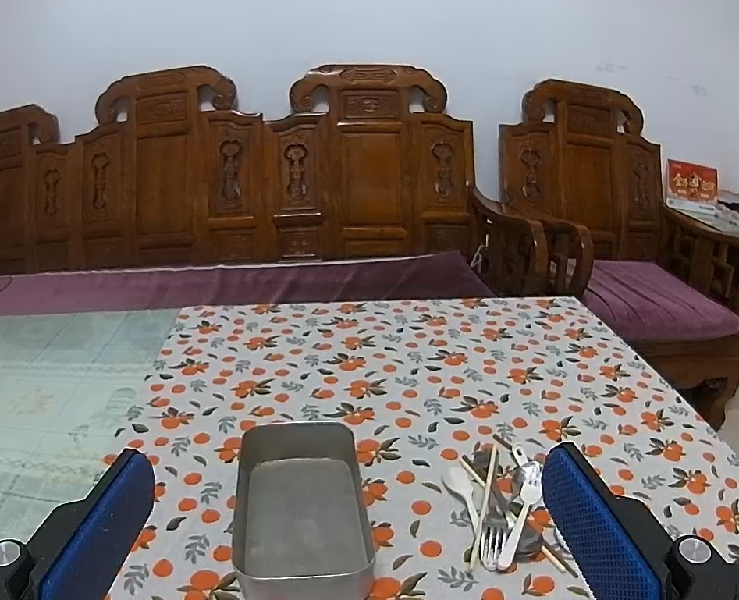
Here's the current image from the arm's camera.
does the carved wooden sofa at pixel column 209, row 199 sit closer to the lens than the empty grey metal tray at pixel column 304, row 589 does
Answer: no
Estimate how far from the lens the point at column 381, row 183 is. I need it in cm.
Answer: 155.4 centimeters
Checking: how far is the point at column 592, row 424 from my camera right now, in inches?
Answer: 23.6 inches
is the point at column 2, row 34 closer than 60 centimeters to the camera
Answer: no
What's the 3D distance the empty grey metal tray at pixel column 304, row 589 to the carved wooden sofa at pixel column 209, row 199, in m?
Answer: 1.393 meters
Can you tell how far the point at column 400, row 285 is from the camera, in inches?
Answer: 53.1 inches
